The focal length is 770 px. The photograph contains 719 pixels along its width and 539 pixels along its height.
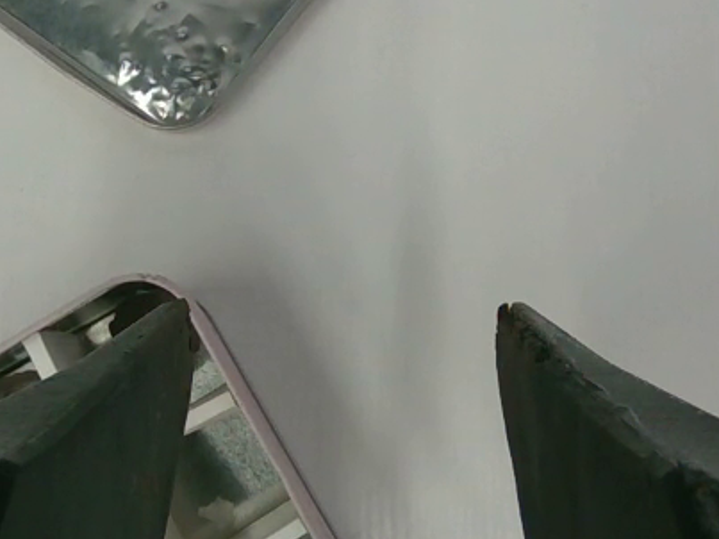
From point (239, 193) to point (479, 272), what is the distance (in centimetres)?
9.6

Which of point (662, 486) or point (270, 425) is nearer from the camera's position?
point (662, 486)

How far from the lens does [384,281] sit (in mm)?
291

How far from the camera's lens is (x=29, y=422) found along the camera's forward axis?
0.09 meters

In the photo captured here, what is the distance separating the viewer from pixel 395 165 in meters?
0.30

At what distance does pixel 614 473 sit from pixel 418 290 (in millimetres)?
209

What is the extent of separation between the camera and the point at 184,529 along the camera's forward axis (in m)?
0.27

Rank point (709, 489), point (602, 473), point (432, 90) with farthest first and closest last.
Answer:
point (432, 90) > point (602, 473) > point (709, 489)

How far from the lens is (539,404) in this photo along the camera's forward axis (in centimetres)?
11.6

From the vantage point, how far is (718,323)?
30.2cm

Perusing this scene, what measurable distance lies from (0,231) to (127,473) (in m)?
0.21

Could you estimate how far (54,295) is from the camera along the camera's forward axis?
0.918 feet

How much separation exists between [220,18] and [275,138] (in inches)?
2.07

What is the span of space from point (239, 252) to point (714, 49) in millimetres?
212

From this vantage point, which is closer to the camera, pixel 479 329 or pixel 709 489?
pixel 709 489

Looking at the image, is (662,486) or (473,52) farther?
(473,52)

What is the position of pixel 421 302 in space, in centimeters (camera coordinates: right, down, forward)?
(2.3, 1.2, 29.2)

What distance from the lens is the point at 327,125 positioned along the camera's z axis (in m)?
0.30

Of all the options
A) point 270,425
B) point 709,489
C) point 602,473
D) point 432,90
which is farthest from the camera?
point 432,90

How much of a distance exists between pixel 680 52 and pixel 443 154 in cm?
11.0

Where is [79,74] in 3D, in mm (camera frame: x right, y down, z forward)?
(-107, -74, 288)

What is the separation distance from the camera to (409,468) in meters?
0.28

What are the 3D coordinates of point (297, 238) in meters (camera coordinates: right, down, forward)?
(-0.024, -0.012, 0.290)
